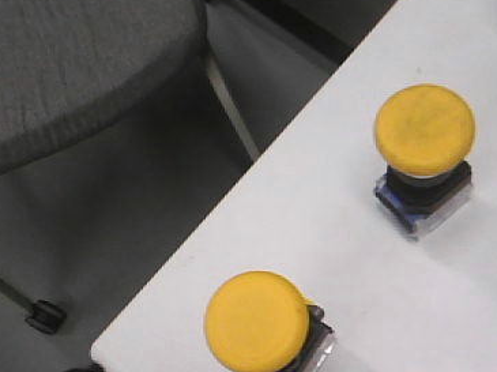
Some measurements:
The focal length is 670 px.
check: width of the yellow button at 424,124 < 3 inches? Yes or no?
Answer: yes
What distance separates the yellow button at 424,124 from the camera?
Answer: 0.254 metres
